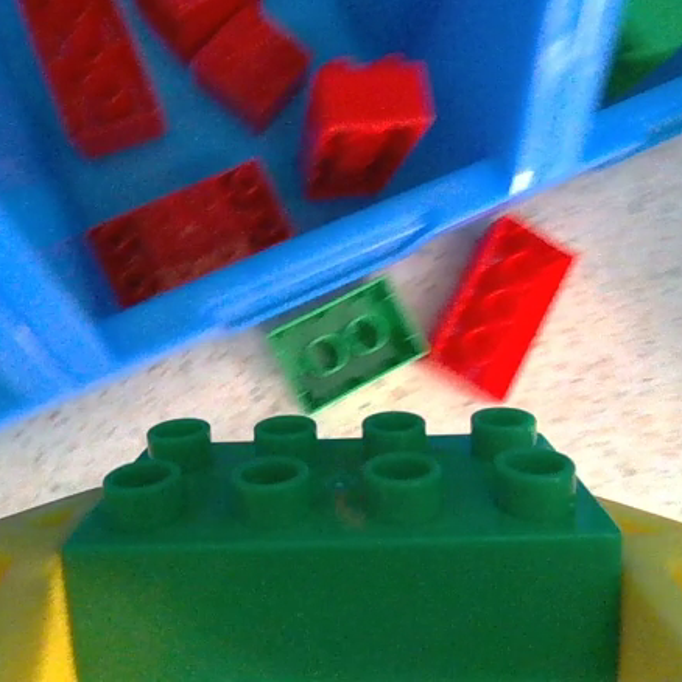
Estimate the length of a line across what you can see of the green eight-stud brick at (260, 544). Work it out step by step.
True size ~ 6.1 cm
Endpoints: (64, 544), (620, 544)
Apparent size = 620 - 64 = 556 px
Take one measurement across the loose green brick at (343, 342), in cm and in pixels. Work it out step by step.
True size ~ 4.6 cm
Endpoints: (287, 374), (402, 310)
Apparent size = sqrt((402 - 287)**2 + (374 - 310)**2) = 132 px
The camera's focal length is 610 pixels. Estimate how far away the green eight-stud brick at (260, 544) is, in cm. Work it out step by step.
Depth = focal length * true size / apparent size = 610 * 6.1 / 556 = 6.7 cm
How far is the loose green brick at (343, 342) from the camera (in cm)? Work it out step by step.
Depth = focal length * true size / apparent size = 610 * 4.6 / 132 = 21.3 cm
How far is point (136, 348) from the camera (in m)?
0.164
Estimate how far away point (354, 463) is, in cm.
8.5
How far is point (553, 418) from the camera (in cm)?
24.0
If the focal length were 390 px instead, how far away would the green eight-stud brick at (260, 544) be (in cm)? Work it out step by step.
Depth = focal length * true size / apparent size = 390 * 6.1 / 556 = 4.3 cm
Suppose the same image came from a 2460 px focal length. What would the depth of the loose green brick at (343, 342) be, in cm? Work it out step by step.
Depth = focal length * true size / apparent size = 2460 * 4.6 / 132 = 85.7 cm
